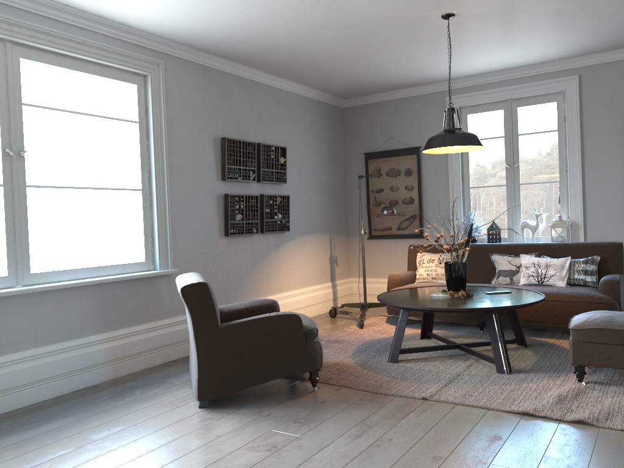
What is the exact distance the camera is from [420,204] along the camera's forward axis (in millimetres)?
6698

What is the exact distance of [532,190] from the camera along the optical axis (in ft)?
19.8

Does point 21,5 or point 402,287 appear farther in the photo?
point 402,287

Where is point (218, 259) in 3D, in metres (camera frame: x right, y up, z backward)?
(-0.90, -0.28, -5.18)

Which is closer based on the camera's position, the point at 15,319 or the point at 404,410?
the point at 404,410

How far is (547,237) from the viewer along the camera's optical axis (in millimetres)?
5979

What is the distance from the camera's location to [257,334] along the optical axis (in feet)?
11.2

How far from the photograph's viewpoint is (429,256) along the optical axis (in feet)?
19.3

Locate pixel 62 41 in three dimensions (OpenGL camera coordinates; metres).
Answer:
(-1.79, 1.35, -3.87)

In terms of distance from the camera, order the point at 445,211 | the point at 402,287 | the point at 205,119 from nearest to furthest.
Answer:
1. the point at 205,119
2. the point at 402,287
3. the point at 445,211

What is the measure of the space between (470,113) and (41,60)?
15.1 ft

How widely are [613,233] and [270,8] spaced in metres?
4.13

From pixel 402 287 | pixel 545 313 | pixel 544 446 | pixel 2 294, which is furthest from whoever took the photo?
pixel 402 287

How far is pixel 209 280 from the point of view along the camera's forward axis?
16.6ft

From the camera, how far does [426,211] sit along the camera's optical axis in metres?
6.69

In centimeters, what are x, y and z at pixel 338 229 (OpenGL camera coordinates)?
(35, 1, -709)

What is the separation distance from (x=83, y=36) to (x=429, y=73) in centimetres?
364

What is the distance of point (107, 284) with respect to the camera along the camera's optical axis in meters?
4.15

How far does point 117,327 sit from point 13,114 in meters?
1.72

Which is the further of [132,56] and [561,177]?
[561,177]

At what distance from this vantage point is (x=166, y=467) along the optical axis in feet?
8.37

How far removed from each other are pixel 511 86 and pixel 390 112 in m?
1.51

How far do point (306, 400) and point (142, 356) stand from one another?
164 centimetres
